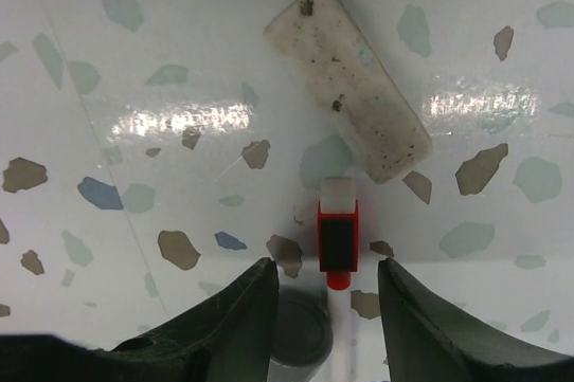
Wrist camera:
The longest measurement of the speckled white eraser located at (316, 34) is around 53 mm.
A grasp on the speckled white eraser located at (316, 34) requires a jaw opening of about 18 mm.
